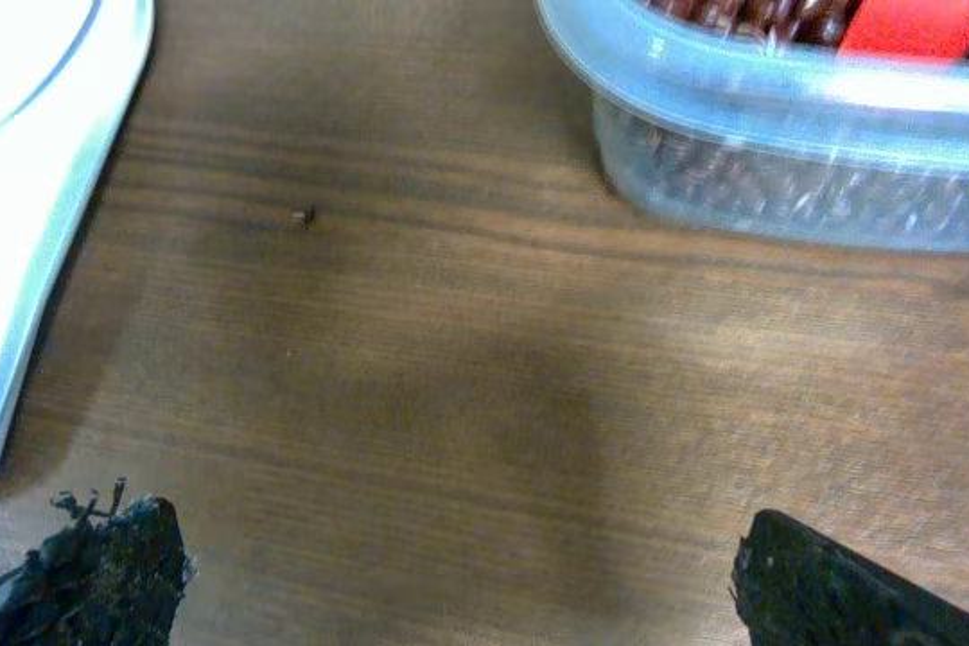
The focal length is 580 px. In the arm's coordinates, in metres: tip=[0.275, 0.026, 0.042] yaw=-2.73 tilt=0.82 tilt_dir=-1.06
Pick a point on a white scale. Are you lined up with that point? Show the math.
White scale: at (20, 69)
Where the gripper would land if it went straight down: (490, 542)
Gap right in the image ≈ -0.136 m
Gap up in the image ≈ 0.129 m
Image right, in the arm's axes = (cos(yaw), sin(yaw)) = (cos(-2.73), sin(-2.73)) = (-0.916, -0.400)
Image up, in the arm's axes = (-sin(yaw), cos(yaw)) = (0.400, -0.916)
Move = gap right · image right + gap up · image up = -0.136 · (-0.916, -0.400) + 0.129 · (0.400, -0.916) = (0.176, -0.064) m
Goal = tip + move = (0.275, 0.026) + (0.176, -0.064) = (0.451, -0.038) m
Distance to move = √(0.176² + (-0.064)²) = 0.187 m
Lined up (within 0.02 m)? 0.187 ≥ 0.02, so no
